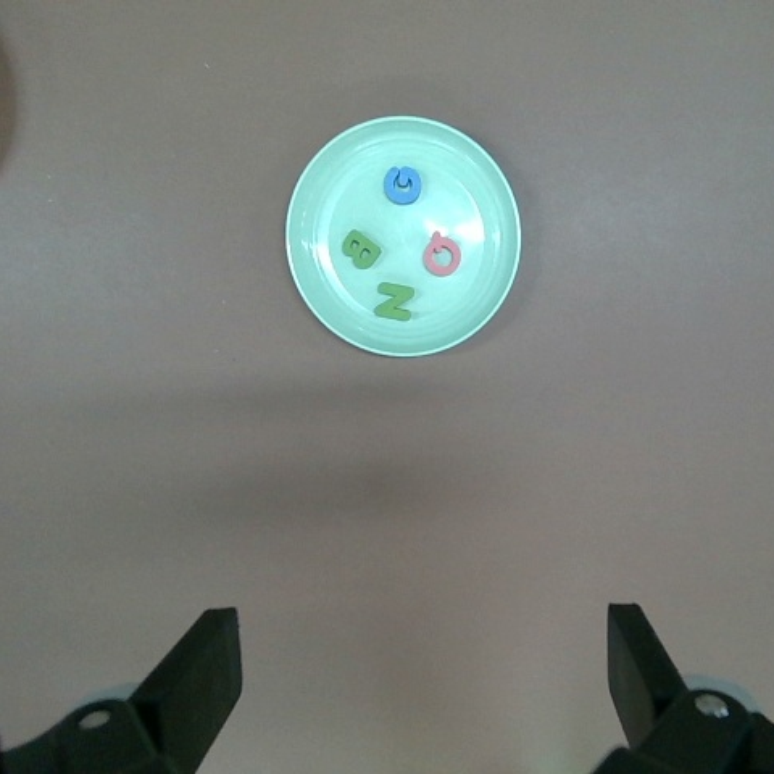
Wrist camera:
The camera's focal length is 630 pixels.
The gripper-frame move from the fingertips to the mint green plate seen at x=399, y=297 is 4.3 cm left, 9.5 cm up and 40.1 cm forward.
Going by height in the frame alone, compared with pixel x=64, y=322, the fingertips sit lower.
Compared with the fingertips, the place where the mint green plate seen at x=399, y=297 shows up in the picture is higher.
